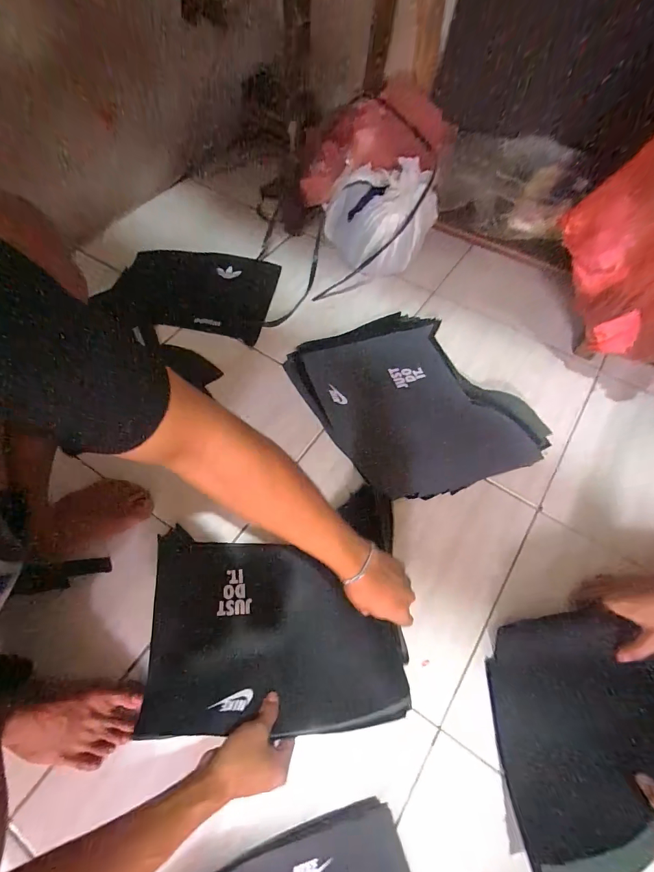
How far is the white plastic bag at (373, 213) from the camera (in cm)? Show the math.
Opposite edges: (363, 167), (363, 282)
True size ≈ 26.0 cm
Size in the image = 282 - 167 = 115 px
Focal length ≈ 370 px
Distance from the camera = focal length × true size / size in the image = 370 × 26.0 / 115 = 83.7 cm
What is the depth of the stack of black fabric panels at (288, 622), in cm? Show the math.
Opposite edges: (147, 663), (405, 663)
True size ≈ 36.8 cm
Size in the image = 405 - 147 = 258 px
Distance from the camera = focal length × true size / size in the image = 370 × 36.8 / 258 = 52.8 cm
